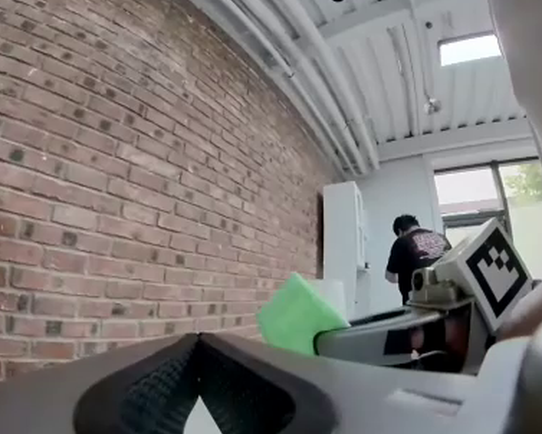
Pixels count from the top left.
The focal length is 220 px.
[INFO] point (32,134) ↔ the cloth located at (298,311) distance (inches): 27
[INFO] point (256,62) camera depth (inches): 57
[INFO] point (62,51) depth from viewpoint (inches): 14
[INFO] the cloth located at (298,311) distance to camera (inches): 8
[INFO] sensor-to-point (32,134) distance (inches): 12
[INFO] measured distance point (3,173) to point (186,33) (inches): 41
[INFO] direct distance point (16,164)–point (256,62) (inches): 64
